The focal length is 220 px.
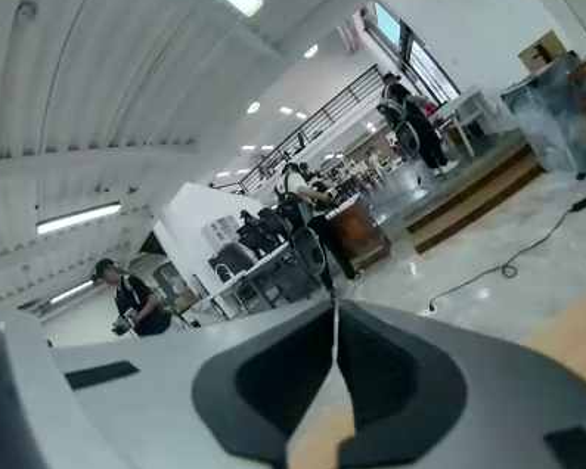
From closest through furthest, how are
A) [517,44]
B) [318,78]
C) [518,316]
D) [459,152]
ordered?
1. [518,316]
2. [517,44]
3. [459,152]
4. [318,78]

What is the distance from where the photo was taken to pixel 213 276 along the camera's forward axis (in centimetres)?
424.3

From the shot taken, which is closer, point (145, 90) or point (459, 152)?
point (145, 90)

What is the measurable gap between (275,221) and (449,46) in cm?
371.7

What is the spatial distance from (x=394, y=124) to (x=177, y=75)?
2.525 m

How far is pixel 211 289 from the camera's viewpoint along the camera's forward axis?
162.76 inches

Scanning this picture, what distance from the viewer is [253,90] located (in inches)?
99.24

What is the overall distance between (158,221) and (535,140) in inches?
228.63

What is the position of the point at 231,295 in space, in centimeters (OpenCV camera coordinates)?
(-111.8, 110.5, 408.2)

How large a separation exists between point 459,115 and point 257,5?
2.532 meters

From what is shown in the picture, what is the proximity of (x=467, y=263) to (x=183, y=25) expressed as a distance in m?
2.918

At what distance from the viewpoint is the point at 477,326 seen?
862mm

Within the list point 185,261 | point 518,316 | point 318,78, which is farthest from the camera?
point 185,261

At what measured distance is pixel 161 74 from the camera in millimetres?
1711

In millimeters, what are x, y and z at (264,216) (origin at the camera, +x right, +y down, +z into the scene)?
(-466, -296, 3726)

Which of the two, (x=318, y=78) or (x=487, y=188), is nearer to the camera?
(x=487, y=188)

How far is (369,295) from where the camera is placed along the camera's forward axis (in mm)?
1944

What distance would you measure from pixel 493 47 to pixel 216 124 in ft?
11.673

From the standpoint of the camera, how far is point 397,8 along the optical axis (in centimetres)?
206.7

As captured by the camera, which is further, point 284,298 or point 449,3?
point 284,298

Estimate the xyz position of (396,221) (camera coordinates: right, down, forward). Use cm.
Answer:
(123.3, -12.5, 250.2)

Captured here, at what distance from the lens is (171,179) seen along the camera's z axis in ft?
11.932

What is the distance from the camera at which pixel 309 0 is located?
63.90 inches
